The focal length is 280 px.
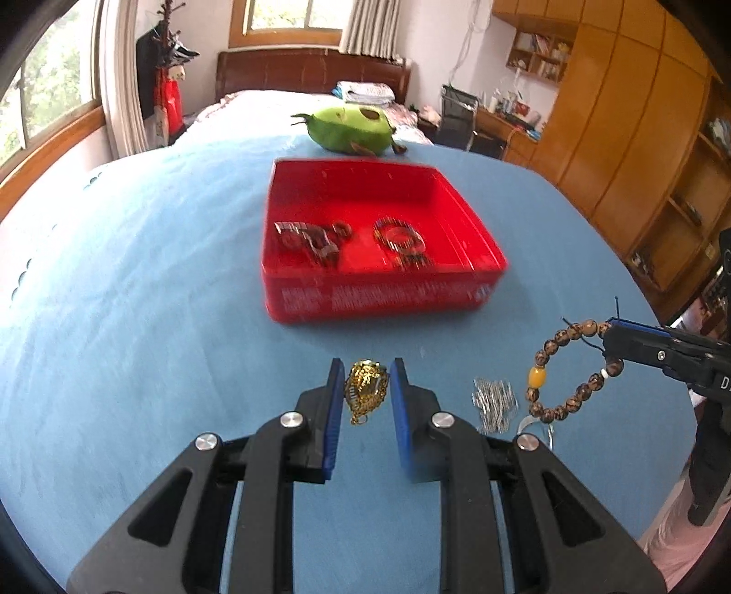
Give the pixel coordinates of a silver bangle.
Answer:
(532,425)

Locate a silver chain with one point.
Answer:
(495, 402)

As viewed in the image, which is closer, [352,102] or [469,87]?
[352,102]

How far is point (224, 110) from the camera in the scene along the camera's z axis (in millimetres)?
1582

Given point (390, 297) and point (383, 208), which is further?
point (383, 208)

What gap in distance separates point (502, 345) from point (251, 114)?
7.000 feet

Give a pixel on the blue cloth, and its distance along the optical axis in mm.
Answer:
[137,320], 225 mm

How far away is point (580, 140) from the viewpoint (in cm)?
123.5

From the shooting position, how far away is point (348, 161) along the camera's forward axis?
36.9 cm

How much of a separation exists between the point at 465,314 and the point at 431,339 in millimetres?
61

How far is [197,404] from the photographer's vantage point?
0.634 ft

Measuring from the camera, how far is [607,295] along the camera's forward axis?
16.08 inches

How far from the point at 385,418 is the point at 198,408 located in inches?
6.30

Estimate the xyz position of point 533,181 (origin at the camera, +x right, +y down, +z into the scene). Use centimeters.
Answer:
(51.5, -36.6, 69.6)

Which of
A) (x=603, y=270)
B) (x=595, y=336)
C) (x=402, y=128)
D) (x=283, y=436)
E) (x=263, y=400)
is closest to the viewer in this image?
(x=283, y=436)

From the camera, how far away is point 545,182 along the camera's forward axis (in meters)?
0.740

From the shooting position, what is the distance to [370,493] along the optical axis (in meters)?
0.179

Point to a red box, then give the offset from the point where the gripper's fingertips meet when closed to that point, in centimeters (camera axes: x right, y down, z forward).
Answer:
(379,293), offset (1.2, -4.2, 12.6)

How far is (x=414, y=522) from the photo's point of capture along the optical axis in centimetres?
16.6

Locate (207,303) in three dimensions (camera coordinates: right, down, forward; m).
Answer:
(-0.165, 0.003, 0.257)

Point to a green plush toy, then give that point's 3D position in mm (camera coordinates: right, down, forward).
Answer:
(350, 128), at (-32, -338, 478)

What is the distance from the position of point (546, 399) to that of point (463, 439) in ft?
0.857
